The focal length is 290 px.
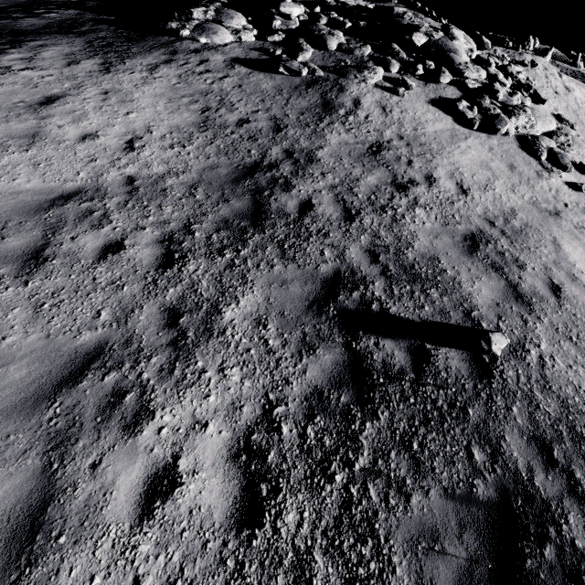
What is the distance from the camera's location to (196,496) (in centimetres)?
323

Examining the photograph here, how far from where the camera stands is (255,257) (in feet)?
19.1

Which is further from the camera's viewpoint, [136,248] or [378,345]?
[136,248]

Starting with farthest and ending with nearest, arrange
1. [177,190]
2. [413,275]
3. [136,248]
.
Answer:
[177,190], [413,275], [136,248]

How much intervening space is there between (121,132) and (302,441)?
8698 millimetres

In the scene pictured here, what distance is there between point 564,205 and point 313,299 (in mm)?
9986

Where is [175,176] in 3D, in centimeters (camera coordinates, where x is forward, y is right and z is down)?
(717, -286, -283)

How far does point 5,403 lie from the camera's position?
3.55m

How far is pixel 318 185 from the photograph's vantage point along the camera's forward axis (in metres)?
7.52

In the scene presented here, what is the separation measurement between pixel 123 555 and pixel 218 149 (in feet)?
27.3

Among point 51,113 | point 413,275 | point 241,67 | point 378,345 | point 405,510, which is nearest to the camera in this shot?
point 405,510

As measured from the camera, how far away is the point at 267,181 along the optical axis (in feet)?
24.3

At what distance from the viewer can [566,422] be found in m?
4.45

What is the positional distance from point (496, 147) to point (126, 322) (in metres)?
13.1

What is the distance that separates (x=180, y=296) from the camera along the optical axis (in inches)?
196

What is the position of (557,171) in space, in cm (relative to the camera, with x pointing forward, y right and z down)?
(1060, 959, -439)

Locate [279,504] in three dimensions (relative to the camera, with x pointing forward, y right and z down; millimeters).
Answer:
(3365, -152, 2435)

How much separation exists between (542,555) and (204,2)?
68.6ft

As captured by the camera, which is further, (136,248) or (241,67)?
(241,67)

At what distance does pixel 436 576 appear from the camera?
128 inches

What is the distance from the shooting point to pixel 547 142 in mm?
11312

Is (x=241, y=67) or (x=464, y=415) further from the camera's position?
(x=241, y=67)

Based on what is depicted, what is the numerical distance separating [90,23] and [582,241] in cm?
1964
